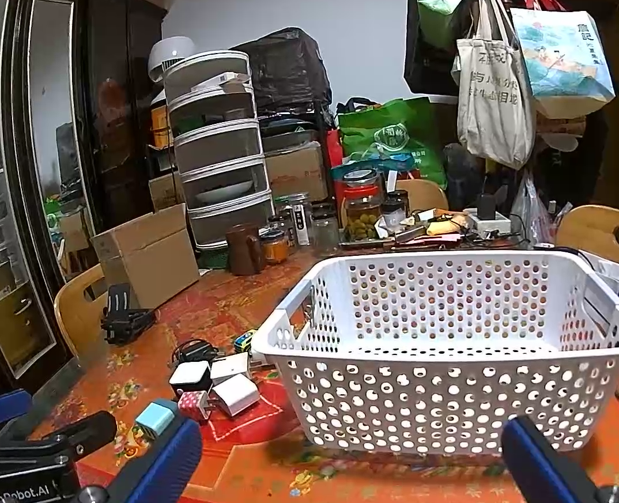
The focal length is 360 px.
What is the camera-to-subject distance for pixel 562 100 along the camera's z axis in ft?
2.371

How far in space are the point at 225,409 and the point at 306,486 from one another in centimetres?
14.6

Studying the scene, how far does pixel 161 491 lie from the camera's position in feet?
0.251

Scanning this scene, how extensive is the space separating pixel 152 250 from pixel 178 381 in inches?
17.15

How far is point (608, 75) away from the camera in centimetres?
61.9

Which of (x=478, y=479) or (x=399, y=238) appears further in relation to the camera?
(x=399, y=238)

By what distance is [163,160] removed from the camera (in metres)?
1.470

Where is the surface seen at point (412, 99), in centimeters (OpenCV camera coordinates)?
(38.3, -61.5, 126.6)

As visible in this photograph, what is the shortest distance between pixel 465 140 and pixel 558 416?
38.55 inches

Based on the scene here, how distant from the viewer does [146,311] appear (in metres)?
0.687

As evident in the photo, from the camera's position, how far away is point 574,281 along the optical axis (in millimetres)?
300

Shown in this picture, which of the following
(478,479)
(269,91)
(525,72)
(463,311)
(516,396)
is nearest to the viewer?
(516,396)

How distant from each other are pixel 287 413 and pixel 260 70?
130.2 centimetres

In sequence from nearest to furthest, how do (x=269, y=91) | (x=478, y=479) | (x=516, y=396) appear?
(x=516, y=396) → (x=478, y=479) → (x=269, y=91)

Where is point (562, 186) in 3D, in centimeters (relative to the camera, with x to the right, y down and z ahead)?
(84.7, -26.4, 98.0)

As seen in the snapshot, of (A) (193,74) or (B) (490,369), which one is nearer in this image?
(B) (490,369)

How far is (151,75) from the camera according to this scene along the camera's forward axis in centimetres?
141.3

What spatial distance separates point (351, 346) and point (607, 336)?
0.306 meters

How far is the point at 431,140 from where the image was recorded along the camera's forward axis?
51.64 inches

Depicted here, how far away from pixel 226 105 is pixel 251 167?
195mm

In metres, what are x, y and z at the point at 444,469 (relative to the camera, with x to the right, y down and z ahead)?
(0.113, 0.182, 0.242)

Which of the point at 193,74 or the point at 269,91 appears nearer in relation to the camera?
the point at 193,74

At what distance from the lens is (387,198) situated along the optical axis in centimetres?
94.0
